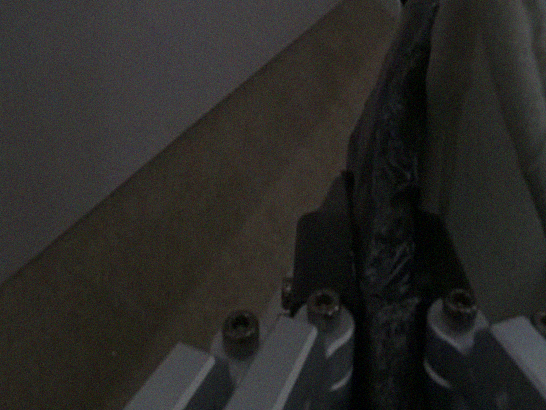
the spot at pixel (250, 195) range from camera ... 65.4 cm
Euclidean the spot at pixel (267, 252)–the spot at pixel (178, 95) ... 20.4 cm
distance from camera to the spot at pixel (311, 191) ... 71.1 cm
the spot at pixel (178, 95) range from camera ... 57.4 cm
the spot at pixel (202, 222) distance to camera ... 59.5 cm
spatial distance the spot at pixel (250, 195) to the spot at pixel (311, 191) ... 11.6 cm
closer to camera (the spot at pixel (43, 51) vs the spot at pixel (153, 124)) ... the spot at pixel (43, 51)
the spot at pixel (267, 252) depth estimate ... 61.3 cm
